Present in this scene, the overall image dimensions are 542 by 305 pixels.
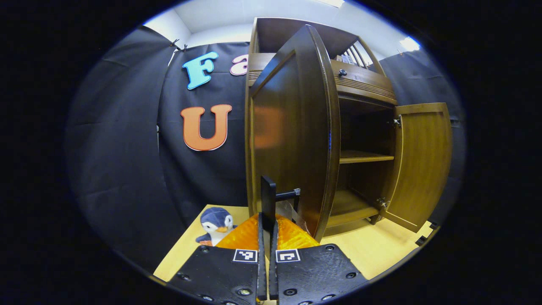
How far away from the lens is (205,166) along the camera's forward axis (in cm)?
70.7

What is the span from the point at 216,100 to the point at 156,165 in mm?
538

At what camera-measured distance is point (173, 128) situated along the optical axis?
2.080 feet

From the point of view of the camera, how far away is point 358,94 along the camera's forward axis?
299mm

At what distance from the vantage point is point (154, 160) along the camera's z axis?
53.3cm

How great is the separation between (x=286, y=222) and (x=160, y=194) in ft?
2.533

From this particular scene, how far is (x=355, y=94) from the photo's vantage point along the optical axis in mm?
300

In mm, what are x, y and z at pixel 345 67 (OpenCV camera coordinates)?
(240, -314, 290)

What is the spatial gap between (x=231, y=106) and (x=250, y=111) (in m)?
0.462

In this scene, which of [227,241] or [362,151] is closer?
[227,241]

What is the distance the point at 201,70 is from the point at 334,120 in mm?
921

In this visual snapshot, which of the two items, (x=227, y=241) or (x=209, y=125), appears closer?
(x=227, y=241)

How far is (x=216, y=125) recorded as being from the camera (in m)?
0.694

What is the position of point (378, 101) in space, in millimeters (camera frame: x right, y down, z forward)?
(360, -200, 304)

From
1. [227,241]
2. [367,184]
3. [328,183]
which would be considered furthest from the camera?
[367,184]

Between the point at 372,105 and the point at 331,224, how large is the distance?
1.636 ft

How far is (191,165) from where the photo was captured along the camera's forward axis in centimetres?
68.9

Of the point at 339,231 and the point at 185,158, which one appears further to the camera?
the point at 185,158

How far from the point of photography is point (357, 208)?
465mm

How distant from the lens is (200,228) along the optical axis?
0.456 metres

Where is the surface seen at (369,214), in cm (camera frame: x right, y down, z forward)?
(42.4, 28.6, 40.0)

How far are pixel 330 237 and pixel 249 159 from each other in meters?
0.462

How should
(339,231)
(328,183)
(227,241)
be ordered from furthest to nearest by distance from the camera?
(339,231), (328,183), (227,241)
